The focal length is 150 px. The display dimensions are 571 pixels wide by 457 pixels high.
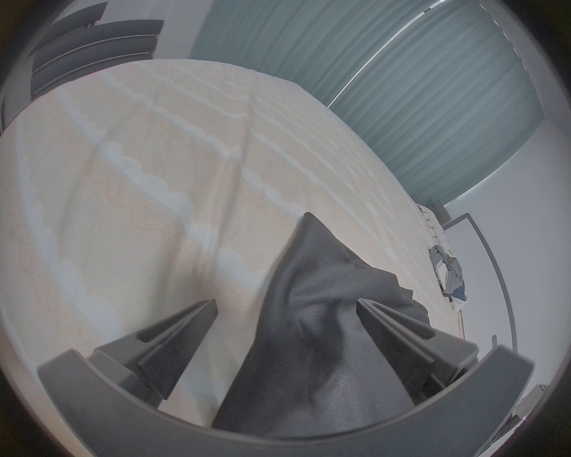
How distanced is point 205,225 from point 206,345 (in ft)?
0.243

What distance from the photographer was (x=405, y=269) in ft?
0.857

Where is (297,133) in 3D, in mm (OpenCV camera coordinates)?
(22, -180, 261)

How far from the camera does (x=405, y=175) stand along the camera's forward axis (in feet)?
4.317

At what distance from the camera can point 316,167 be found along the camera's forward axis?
0.227 metres

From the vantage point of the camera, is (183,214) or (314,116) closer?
(183,214)

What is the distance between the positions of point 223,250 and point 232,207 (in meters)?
0.036

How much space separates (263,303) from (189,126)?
0.186 meters

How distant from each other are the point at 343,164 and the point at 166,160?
0.325 m

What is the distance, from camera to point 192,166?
0.112 m

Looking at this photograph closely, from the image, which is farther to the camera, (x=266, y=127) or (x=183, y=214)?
(x=266, y=127)

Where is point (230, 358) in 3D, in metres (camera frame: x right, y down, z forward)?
(-0.031, 0.073, 0.068)

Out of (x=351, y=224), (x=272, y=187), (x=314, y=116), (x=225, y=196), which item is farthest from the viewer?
(x=314, y=116)

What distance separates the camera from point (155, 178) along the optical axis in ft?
0.294

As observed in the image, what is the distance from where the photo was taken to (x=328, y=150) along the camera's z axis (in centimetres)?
30.2

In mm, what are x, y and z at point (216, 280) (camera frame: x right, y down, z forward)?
(-42, 31, 86)

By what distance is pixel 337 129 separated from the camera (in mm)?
558

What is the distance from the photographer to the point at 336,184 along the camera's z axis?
0.237 meters

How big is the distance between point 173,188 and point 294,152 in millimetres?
171

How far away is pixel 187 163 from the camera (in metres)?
0.110

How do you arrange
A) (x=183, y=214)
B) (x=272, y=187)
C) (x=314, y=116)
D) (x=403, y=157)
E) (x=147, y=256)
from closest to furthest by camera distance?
(x=147, y=256) → (x=183, y=214) → (x=272, y=187) → (x=314, y=116) → (x=403, y=157)

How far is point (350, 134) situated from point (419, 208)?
1059mm

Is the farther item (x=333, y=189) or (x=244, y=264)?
(x=333, y=189)
